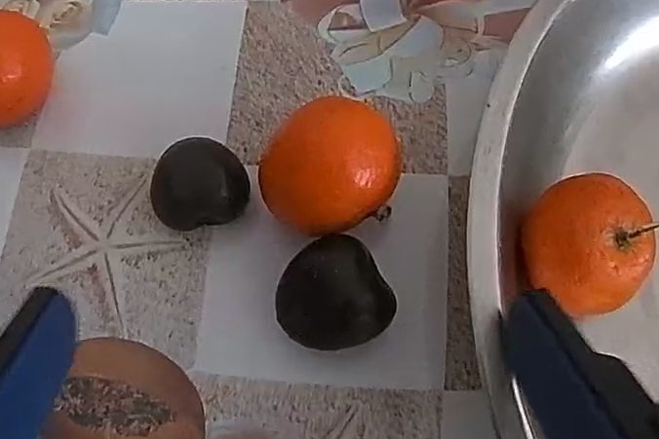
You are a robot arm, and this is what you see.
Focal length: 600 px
**is a 10 mm opening between the fingers too small for the small dark fruit at (334, 296)? Return JSON.**
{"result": true}

**Is the tangerine at (329, 168) too wide to fit between gripper fingers opened all the way to 20 mm? Return JSON.**
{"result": true}

**the spot where the small dark fruit at (334, 296) is: what camera-relative move (left/right, up/down, forward/back) gets the tangerine at (329, 168) there? (Unit: mm) Use signs: + is right and up and forward. Return JSON.**
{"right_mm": 1, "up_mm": -30, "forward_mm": -4}

